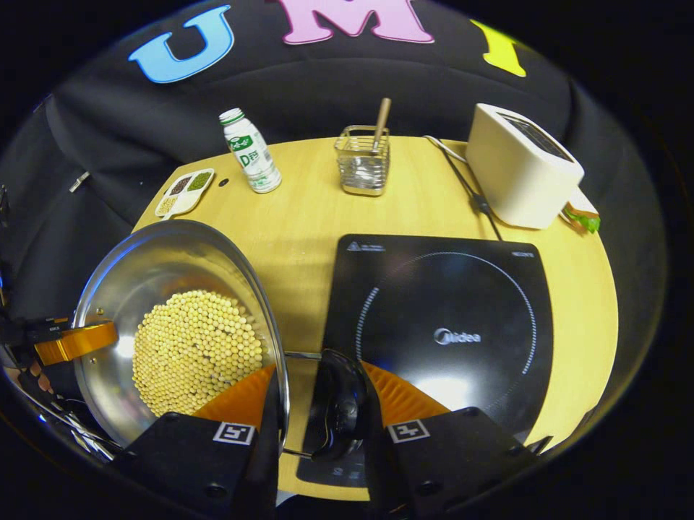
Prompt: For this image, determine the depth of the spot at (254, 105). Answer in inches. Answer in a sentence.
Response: The spot at (254, 105) lies at roughly 18.3 inches from the camera.

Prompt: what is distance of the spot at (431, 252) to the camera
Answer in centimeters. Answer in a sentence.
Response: From the viewpoint of this photo, the spot at (431, 252) is 26.5 centimeters away.

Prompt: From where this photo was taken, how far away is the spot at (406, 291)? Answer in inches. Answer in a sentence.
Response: From the viewpoint of this photo, the spot at (406, 291) is 9.6 inches away.

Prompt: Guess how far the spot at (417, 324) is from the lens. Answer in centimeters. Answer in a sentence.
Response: The camera is separated from the spot at (417, 324) by 22.2 centimeters.

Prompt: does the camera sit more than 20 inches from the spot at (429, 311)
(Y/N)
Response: N.

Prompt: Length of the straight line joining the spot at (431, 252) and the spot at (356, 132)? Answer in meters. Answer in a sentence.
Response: The estimated distance from the spot at (356, 132) to the spot at (431, 252) is 0.532 meters.

